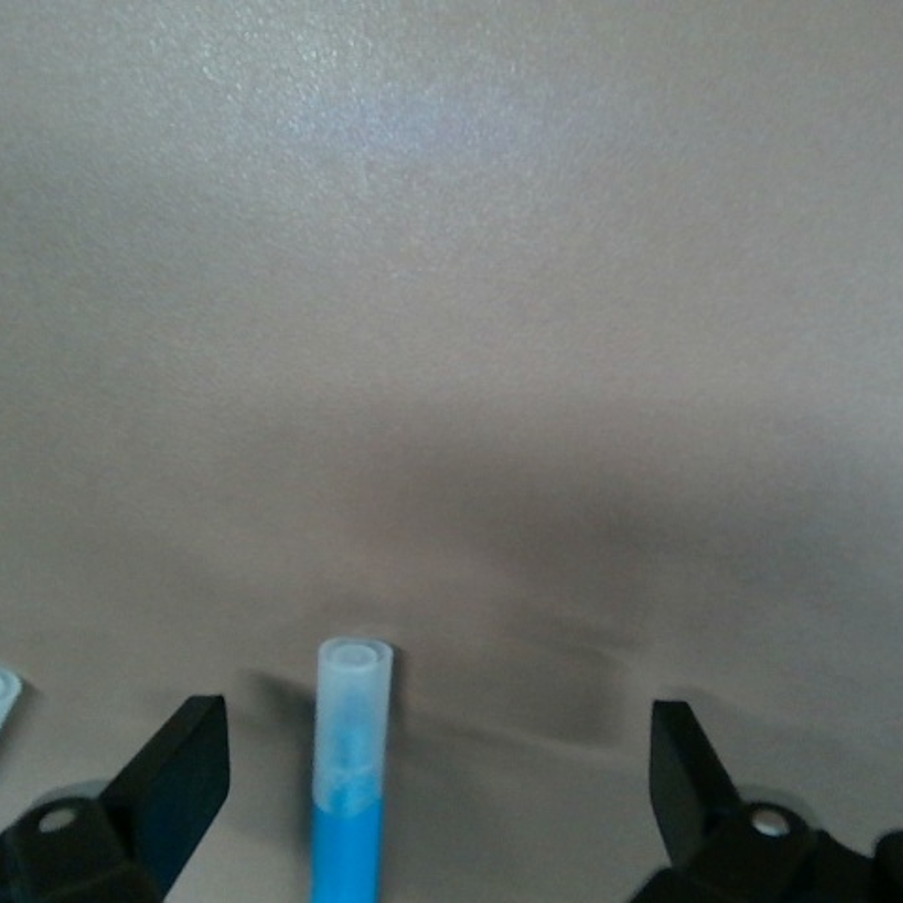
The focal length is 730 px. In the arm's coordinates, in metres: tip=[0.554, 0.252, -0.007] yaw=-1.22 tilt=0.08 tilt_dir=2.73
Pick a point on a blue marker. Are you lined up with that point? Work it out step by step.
Blue marker: at (347, 772)
Where the gripper would land: (447, 719)
Offset right in the image ≈ -0.021 m
Offset up in the image ≈ -0.007 m
Image right, in the arm's axes = (cos(yaw), sin(yaw)) = (cos(-1.22), sin(-1.22)) = (0.344, -0.939)
Image up, in the arm's axes = (-sin(yaw), cos(yaw)) = (0.939, 0.344)
Move = offset right × image right + offset up × image up = -0.021 × (0.344, -0.939) + (-0.007) × (0.939, 0.344) = (-0.014, 0.017) m
Target = tip + move = (0.554, 0.252) + (-0.014, 0.017) = (0.540, 0.269) m
Length of the move = √((-0.014)² + 0.017²) = 0.022 m
Lined up (within 0.02 m)? 0.022 ≥ 0.02, so no
